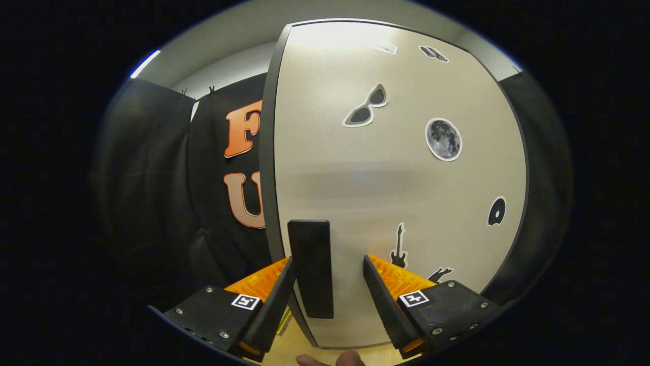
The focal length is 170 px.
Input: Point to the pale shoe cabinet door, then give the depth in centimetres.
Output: [386, 173], 14 centimeters
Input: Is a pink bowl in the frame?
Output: No.
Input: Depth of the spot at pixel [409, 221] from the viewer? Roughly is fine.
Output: 14 centimeters.
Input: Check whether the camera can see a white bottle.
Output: No.
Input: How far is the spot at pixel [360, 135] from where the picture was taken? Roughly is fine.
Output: 14 centimeters.
